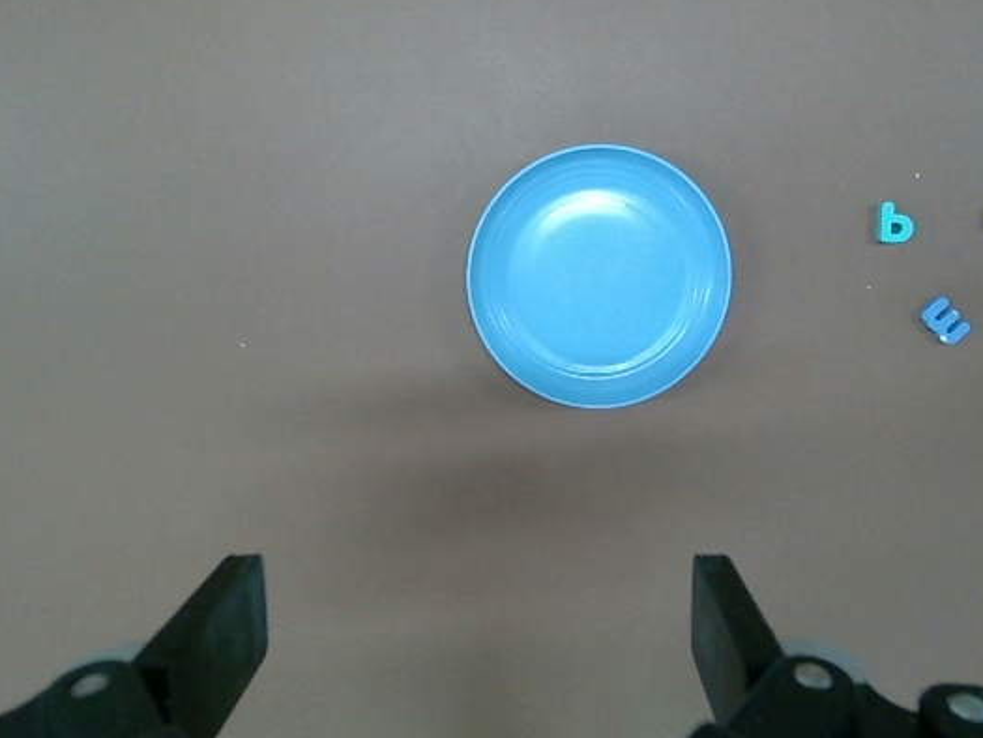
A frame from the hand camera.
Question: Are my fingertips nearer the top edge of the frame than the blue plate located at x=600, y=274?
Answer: No.

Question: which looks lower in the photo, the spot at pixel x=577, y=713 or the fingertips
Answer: In the photo, the spot at pixel x=577, y=713 appears lower than the fingertips.

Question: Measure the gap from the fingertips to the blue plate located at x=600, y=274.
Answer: That's about 40.6 cm.

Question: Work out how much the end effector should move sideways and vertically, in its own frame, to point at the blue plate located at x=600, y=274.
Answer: Move the gripper 6.6 cm right and 4.5 cm up.

